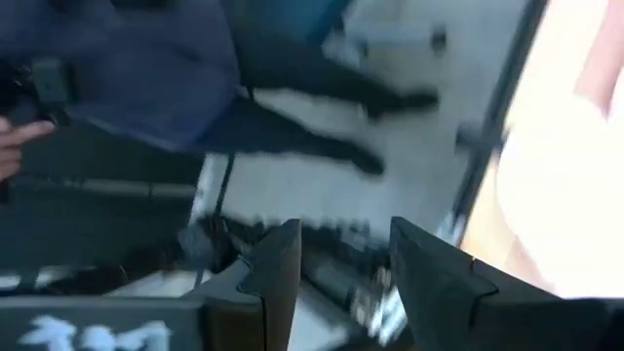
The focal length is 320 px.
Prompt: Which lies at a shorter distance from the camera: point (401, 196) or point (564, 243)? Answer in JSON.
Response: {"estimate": "point (564, 243)"}

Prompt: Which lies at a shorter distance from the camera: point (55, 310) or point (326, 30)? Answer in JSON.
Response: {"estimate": "point (55, 310)"}

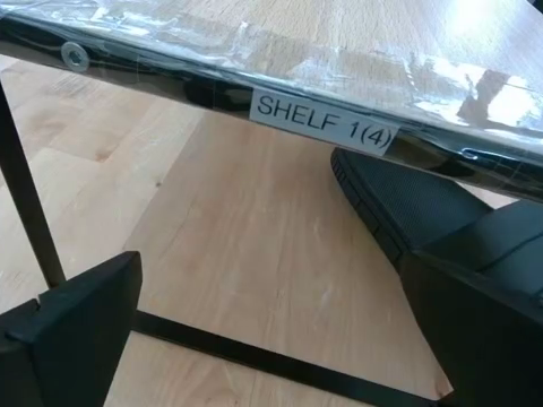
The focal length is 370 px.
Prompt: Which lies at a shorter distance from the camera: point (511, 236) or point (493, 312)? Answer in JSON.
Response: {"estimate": "point (493, 312)"}

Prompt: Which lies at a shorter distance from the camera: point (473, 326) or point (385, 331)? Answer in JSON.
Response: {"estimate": "point (473, 326)"}

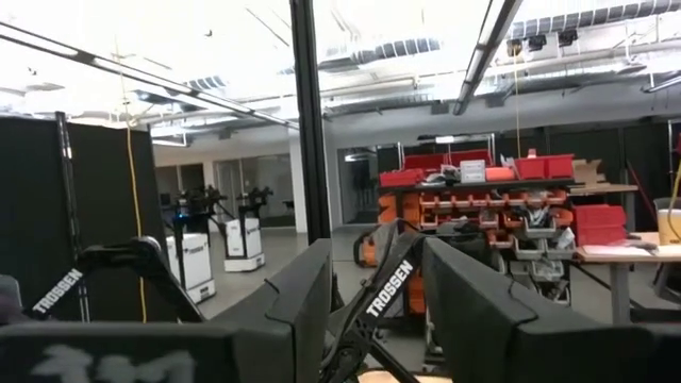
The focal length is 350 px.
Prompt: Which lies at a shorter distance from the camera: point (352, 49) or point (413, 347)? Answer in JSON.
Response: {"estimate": "point (413, 347)"}

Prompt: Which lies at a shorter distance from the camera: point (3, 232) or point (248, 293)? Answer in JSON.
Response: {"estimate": "point (3, 232)"}

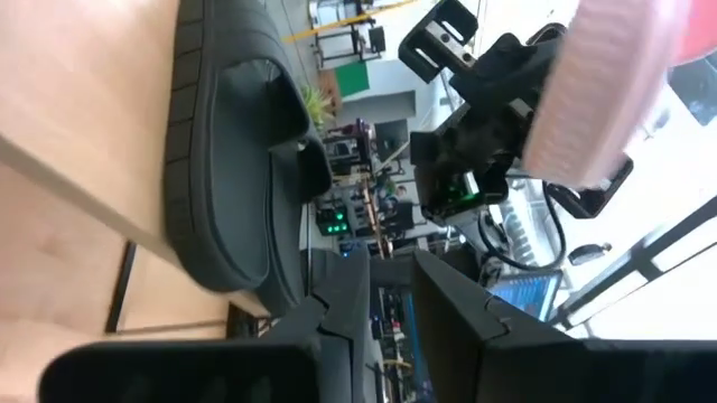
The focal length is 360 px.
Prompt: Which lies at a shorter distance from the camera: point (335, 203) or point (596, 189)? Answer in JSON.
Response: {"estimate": "point (596, 189)"}

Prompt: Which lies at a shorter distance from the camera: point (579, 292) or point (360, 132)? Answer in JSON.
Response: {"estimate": "point (579, 292)"}

